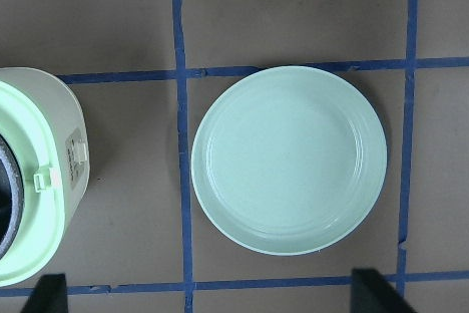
the small latch button seen at x=76, y=157 distance from fingertips: 257 mm.
